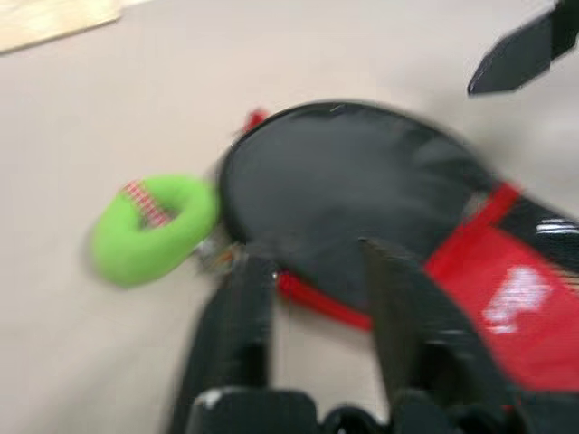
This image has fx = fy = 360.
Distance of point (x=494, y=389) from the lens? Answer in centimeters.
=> 5.9 cm
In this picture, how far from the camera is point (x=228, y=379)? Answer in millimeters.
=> 60 mm
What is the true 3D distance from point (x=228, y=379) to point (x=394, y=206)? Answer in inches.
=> 7.3 in
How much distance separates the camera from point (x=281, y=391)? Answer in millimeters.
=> 53 mm
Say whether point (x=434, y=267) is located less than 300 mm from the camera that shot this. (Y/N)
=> Y
